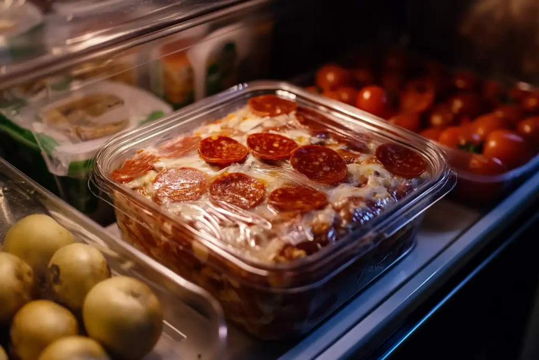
Q: Compute the depth of the cherry tomato at pixel (507, 148) in camera coordinates. Round it.
A: 59 centimeters
Q: How far is the food storage container at pixel (236, 251) from the pepperoni slice at pixel (297, 198)? Round it.
A: 6 centimeters
Q: Let me check the distance from the potato at pixel (37, 241) to the spot at (62, 36). Round it.
A: 11 centimeters
Q: I'd like to know the distance between the spot at (290, 251) and the cherry tomato at pixel (507, 148). Round it.
A: 23 centimeters
